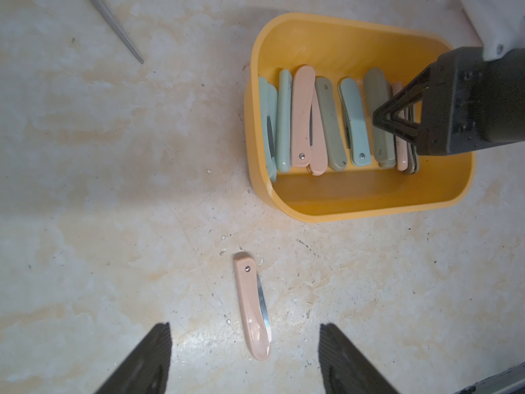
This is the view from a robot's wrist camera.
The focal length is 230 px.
the pink knife forward offset from the jaw tips along the approach axis: 93 millimeters
fingertip-to-pink knife lateral offset: 17 millimeters to the right
